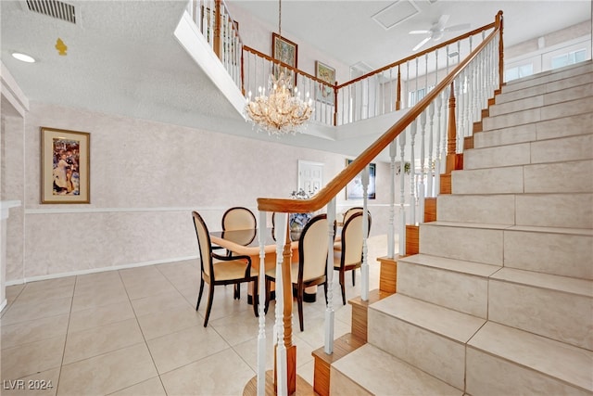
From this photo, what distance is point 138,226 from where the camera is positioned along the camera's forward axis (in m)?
4.11

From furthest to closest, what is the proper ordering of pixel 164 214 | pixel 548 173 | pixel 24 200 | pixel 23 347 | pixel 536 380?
pixel 164 214 → pixel 24 200 → pixel 23 347 → pixel 548 173 → pixel 536 380

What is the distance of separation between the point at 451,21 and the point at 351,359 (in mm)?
6865

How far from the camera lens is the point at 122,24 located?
1852mm

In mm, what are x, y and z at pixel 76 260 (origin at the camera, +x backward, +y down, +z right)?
(-3625, 893, -3166)

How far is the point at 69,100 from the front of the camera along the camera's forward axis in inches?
133

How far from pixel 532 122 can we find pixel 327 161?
5.04 metres

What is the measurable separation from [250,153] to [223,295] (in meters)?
3.17

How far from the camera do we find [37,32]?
75.2 inches

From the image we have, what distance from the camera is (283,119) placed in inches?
126

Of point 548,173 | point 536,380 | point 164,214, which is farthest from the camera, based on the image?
point 164,214

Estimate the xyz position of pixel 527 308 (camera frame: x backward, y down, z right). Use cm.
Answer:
(-106, 46, 97)

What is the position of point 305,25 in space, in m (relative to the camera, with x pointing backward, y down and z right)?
(-5.48, -3.75, 0.19)

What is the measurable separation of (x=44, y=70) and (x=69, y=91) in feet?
1.80

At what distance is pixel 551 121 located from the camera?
1.96 metres

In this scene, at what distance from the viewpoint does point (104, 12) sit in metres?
1.72

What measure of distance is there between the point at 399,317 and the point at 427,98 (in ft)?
4.64

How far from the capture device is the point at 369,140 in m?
5.50

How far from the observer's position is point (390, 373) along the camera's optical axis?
1.09 meters

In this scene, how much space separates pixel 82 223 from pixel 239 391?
3.63 metres

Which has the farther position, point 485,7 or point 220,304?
point 485,7

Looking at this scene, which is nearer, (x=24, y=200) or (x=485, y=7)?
(x=24, y=200)
